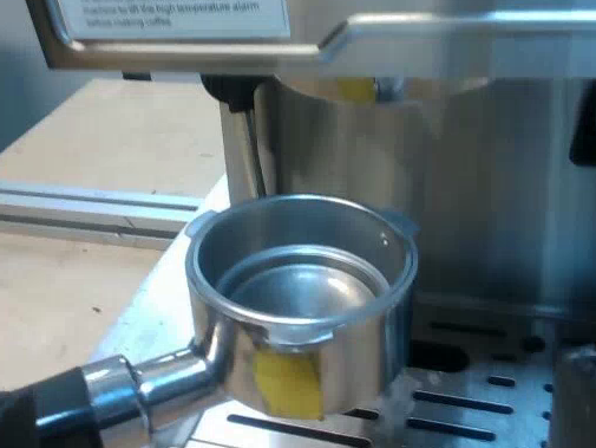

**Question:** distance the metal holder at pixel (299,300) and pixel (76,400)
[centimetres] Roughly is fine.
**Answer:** About 7 cm

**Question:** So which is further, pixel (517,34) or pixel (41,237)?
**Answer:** Pixel (41,237)

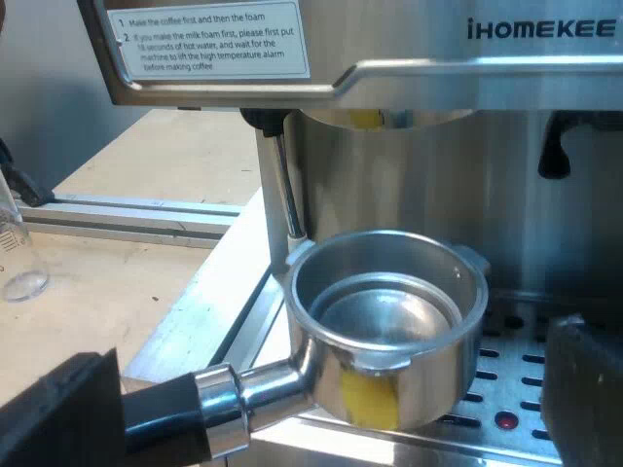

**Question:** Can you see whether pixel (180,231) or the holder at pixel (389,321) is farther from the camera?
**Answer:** Pixel (180,231)

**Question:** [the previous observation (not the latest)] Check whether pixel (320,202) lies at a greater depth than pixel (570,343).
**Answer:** No

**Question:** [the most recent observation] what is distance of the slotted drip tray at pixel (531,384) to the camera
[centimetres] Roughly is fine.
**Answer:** About 31 cm

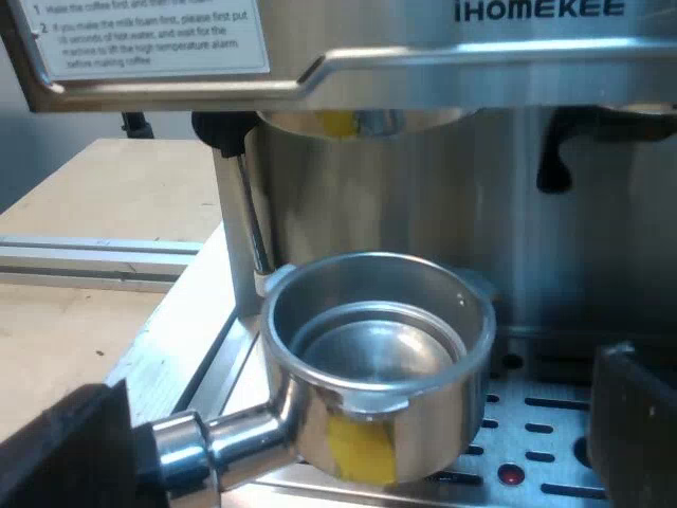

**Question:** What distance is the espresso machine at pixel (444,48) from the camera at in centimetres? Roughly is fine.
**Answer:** About 17 cm

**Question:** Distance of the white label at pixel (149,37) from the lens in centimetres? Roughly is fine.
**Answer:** About 18 cm

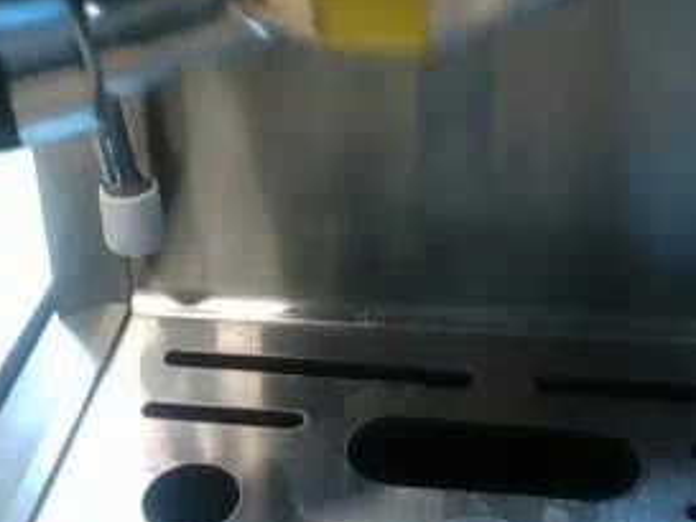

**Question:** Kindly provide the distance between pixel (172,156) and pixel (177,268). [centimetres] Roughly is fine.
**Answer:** About 3 cm

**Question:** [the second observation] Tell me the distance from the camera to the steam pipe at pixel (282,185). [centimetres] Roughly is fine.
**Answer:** About 36 cm

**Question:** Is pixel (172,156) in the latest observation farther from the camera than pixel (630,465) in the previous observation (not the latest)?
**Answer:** Yes

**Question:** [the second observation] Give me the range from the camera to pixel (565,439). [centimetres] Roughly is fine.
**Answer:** About 10 cm

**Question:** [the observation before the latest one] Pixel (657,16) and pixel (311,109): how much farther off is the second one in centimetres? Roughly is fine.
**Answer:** About 3 cm

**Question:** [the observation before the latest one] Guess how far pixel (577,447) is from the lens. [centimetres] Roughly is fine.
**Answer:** About 28 cm

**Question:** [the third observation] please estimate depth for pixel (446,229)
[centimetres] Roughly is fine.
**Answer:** About 33 cm

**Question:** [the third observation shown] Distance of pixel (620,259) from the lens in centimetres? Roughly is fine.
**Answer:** About 31 cm

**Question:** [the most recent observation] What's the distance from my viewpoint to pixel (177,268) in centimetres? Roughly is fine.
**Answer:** About 34 cm

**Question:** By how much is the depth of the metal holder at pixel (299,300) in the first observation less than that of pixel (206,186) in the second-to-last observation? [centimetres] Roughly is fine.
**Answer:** 45 cm

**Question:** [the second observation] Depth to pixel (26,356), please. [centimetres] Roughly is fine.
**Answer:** About 45 cm

